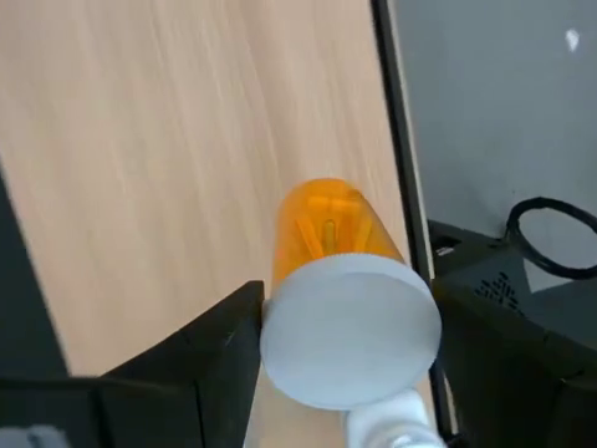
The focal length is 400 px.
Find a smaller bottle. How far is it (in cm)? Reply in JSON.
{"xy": [386, 423], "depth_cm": 17.1}
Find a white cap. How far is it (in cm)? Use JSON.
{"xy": [350, 336], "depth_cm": 9.5}
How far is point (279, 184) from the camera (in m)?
0.213
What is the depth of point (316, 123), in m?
0.211
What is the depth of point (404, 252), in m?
0.231
